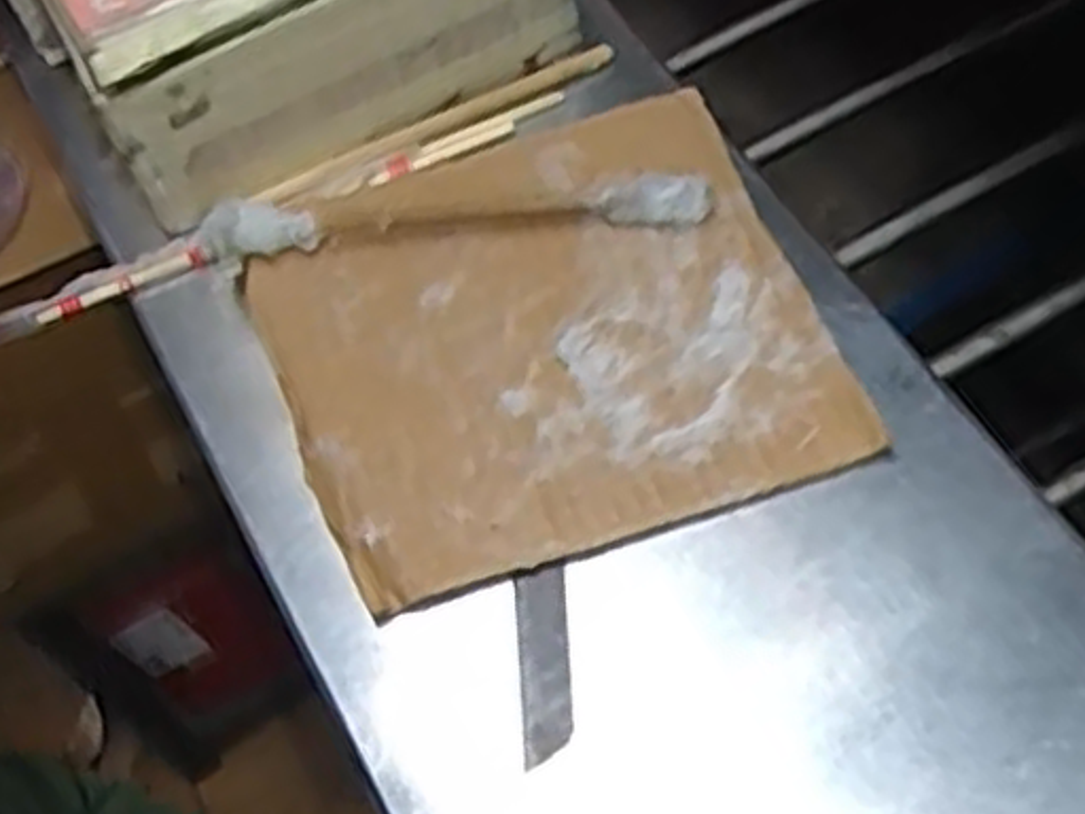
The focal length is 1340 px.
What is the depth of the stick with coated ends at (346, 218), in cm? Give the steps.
Endpoints: (197, 234), (713, 197)
Real span ≈ 19.3 cm
Span in the image = √((713 - 197)² + (234 - 197)²) = 517 px
Distance from the camera = focal length × real span / span in the image = 1340 × 19.3 / 517 = 50.0 cm
